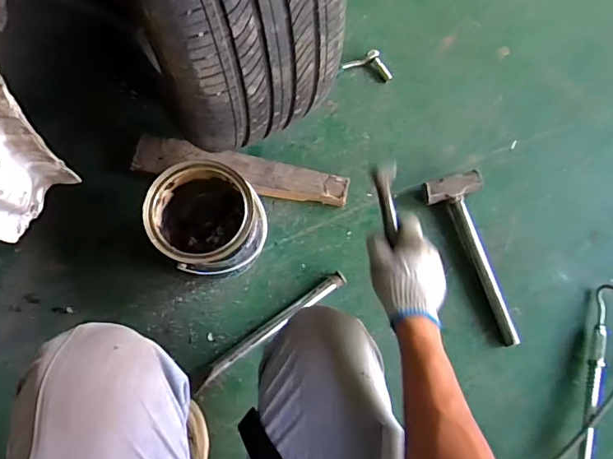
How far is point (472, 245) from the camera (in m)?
0.82
